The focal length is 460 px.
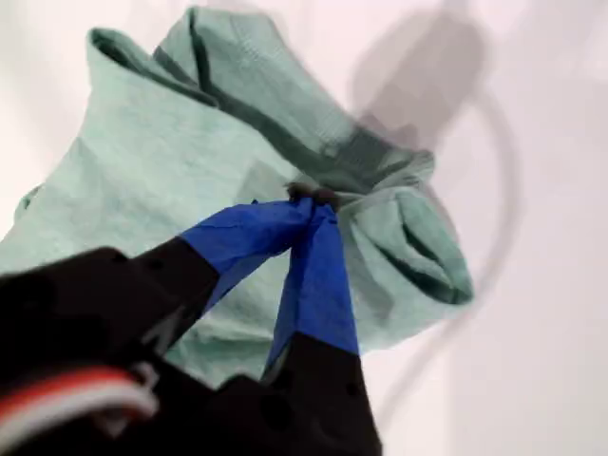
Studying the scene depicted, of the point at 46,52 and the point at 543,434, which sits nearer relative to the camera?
the point at 543,434

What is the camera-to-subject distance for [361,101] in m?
0.215

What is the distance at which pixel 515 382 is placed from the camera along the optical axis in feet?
0.680

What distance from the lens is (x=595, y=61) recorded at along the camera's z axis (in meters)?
0.188

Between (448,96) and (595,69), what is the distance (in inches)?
2.21

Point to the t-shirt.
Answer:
[172,153]

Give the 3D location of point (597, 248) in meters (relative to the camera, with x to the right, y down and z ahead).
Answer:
(0.122, 0.008, 0.194)

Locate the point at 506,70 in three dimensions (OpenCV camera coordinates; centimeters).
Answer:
(8.6, -6.6, 19.7)

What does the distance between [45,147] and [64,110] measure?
28 millimetres

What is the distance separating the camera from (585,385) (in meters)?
0.200

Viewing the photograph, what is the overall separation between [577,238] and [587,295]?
2.4 cm

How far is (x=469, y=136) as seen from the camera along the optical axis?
0.667 feet

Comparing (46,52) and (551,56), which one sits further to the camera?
(46,52)

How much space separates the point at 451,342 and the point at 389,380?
0.115 feet

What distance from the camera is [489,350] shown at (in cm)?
20.9

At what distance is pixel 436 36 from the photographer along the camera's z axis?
0.204 m

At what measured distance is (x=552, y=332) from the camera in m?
0.202
